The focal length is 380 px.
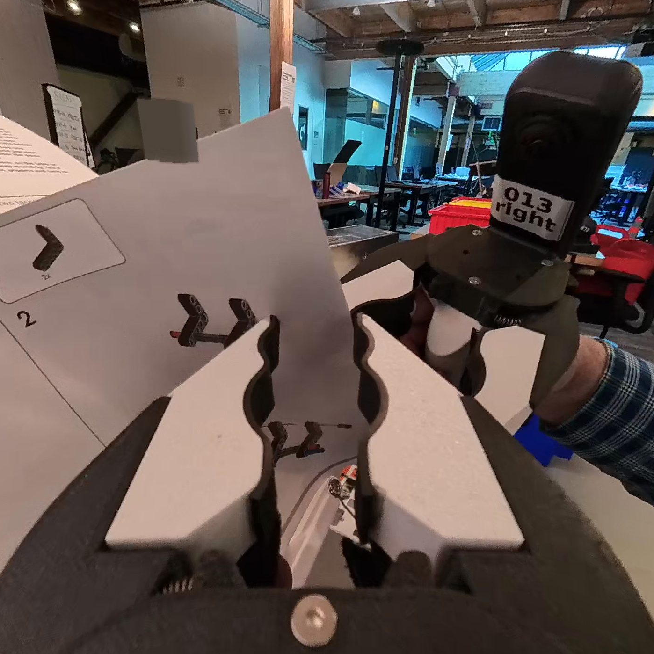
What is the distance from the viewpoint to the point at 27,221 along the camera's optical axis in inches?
5.14

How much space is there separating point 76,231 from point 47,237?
10 mm

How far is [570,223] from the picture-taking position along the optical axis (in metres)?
0.19

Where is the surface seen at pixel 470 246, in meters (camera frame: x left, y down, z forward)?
(-0.078, -0.042, 0.214)

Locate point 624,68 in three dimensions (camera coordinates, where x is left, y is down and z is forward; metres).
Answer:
(-0.104, -0.089, 0.144)

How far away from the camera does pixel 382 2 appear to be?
12.687 ft

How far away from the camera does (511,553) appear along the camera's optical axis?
0.06m

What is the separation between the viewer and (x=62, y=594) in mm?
51

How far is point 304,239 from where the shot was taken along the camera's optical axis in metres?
0.14

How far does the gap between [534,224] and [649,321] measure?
2.14 m

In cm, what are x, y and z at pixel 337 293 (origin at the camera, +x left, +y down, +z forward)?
(-0.3, -1.2, 15.0)

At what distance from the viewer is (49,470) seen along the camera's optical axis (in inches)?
5.36

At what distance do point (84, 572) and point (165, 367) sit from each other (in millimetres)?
103

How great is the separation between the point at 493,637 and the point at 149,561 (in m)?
0.05

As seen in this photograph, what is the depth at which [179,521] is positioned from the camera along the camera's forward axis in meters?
0.06

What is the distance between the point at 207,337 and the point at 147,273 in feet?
0.10

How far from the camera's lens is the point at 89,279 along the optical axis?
0.14 meters
